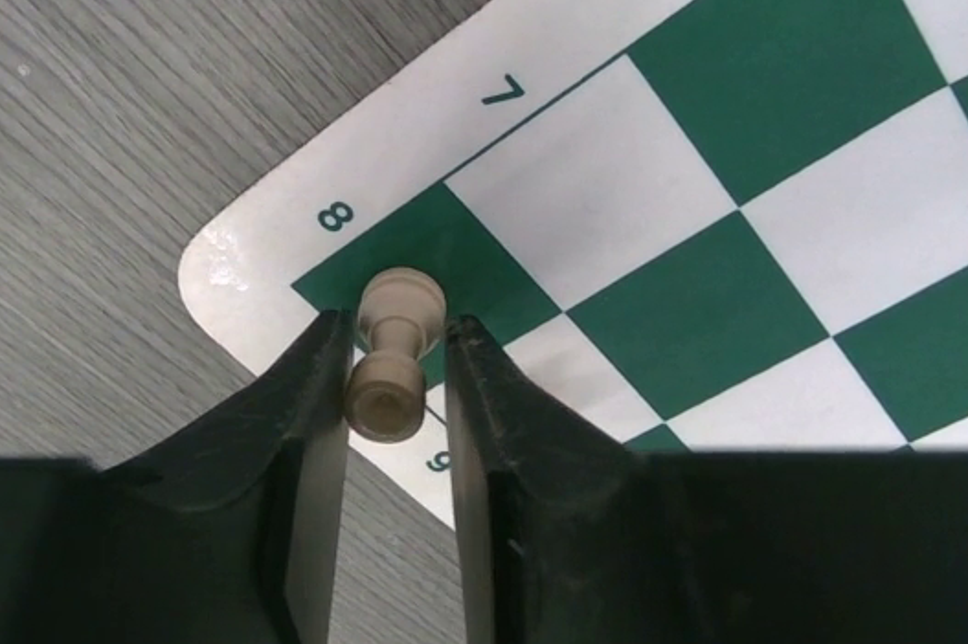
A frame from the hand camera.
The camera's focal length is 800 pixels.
Looking down the gripper's axis, the fingertips are behind the board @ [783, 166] by 1.2 centimeters.
To bring the tool in line with the board, nudge it right.
